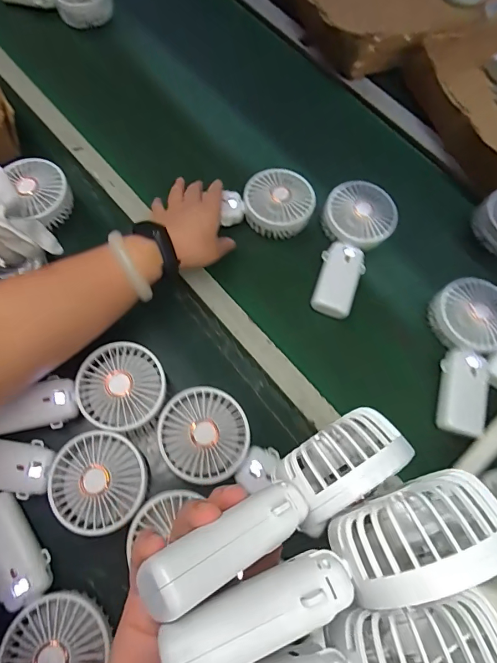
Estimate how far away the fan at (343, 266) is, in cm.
50.7
